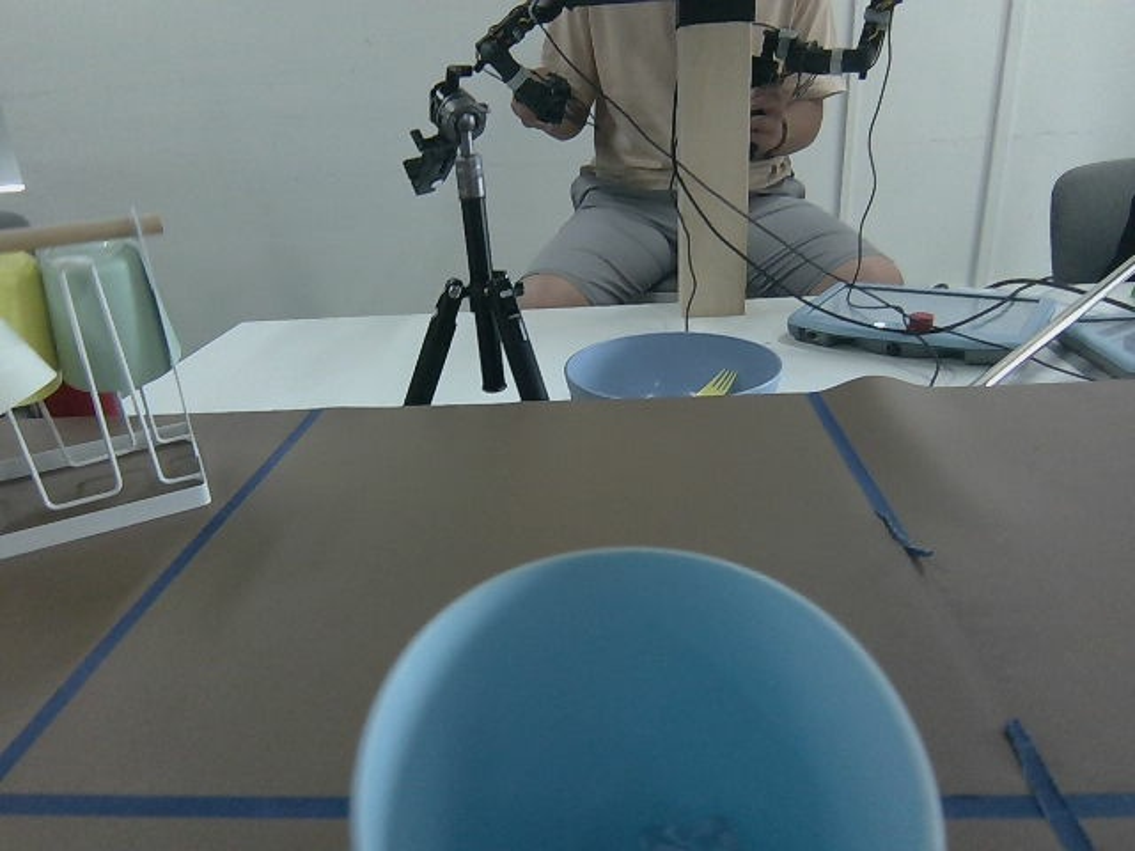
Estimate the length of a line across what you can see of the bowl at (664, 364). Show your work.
Actual size ≈ 19.8 cm
Opposite edges: (564, 368), (779, 360)
Apparent size = √((779 - 564)² + (368 - 360)²) = 215 px
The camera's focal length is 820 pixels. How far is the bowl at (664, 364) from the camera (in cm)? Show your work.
Distance from the camera = focal length · actual size / apparent size = 820 · 19.8 / 215 = 75.5 cm
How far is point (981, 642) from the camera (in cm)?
36.7
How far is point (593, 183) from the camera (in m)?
1.63
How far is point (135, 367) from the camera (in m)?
0.54
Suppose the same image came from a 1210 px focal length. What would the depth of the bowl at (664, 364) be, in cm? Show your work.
Distance from the camera = focal length · actual size / apparent size = 1210 · 19.8 / 215 = 111.4 cm
